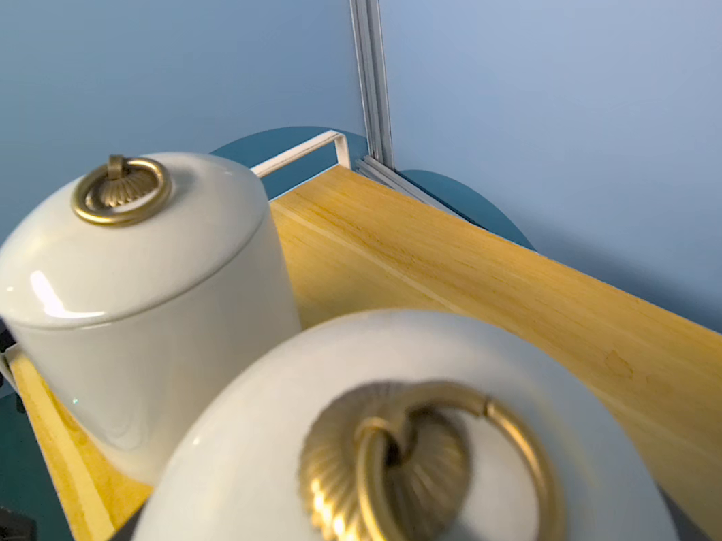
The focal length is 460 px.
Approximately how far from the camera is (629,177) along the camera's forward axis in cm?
45.0

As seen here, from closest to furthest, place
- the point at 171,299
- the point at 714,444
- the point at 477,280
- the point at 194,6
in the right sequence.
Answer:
the point at 171,299 < the point at 714,444 < the point at 477,280 < the point at 194,6

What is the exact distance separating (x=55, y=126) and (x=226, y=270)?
59.3 cm

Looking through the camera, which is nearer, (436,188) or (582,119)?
(582,119)

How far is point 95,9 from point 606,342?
62.4 cm

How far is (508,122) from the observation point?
0.552m

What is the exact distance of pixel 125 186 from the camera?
0.408 feet

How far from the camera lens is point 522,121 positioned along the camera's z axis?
0.532 m

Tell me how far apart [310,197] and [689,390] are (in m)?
0.209

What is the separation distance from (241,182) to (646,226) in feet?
1.521

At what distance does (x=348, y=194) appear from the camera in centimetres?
28.0

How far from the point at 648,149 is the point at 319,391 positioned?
467mm

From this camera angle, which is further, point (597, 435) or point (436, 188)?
point (436, 188)

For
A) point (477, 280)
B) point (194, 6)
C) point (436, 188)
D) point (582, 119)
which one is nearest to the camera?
point (477, 280)

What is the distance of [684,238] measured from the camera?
16.77 inches

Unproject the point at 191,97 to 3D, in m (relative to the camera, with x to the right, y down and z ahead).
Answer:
(-0.235, -0.229, 0.637)

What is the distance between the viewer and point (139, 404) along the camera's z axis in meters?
0.133

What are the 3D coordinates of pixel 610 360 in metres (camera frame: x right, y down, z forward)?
(0.103, 0.033, 0.186)

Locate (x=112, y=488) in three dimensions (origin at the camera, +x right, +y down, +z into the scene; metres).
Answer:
(-0.081, 0.066, 0.164)

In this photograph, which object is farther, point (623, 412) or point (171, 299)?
point (623, 412)

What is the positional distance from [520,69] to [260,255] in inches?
18.74

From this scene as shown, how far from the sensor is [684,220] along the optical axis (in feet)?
1.372

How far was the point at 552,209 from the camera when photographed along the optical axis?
55.8cm
